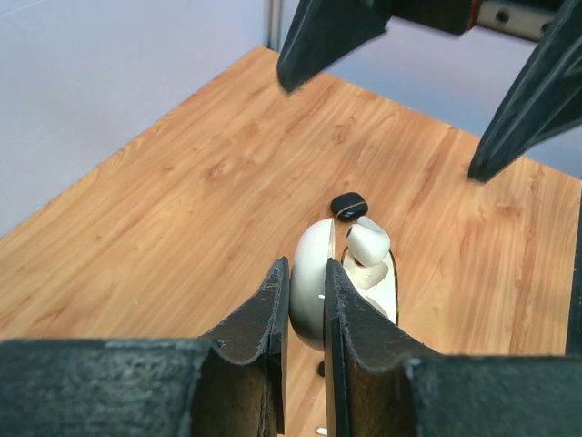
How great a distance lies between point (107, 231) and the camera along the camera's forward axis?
541 mm

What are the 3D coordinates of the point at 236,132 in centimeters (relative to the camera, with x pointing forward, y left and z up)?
(68.6, 9.2, 14.8)

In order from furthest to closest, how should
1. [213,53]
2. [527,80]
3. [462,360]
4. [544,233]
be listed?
1. [213,53]
2. [544,233]
3. [527,80]
4. [462,360]

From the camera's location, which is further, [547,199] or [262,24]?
[262,24]

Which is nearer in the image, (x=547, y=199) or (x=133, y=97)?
(x=133, y=97)

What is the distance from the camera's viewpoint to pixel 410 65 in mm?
767

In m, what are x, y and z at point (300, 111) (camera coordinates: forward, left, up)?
(0.736, -0.019, 0.199)

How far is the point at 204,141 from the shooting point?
2.176ft

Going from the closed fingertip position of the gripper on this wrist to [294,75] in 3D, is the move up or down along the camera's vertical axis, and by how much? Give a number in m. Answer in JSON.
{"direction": "up", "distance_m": 0.077}

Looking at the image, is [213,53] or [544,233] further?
[213,53]

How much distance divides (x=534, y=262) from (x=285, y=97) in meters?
0.52

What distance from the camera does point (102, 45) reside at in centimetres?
52.8

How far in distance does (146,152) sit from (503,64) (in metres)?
0.63

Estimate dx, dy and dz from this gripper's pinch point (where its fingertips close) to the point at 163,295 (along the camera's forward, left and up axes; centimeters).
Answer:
(34.4, 16.4, -7.6)

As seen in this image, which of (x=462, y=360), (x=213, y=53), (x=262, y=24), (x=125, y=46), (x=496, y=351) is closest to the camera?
(x=462, y=360)

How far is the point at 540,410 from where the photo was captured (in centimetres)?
3.0

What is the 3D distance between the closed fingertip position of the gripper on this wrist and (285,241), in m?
0.41

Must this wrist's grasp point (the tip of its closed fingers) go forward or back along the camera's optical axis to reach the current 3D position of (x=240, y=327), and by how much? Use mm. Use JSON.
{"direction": "back", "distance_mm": 64}

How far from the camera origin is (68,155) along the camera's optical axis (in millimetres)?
557

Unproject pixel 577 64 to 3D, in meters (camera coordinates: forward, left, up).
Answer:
(0.114, -0.087, 0.047)

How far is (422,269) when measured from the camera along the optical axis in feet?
1.80

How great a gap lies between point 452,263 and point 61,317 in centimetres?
51.1

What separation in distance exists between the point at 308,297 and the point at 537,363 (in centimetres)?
10.0

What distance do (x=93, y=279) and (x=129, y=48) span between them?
324 mm

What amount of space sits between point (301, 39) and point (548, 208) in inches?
25.91

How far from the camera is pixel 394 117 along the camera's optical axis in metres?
0.75

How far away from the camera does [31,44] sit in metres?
0.45
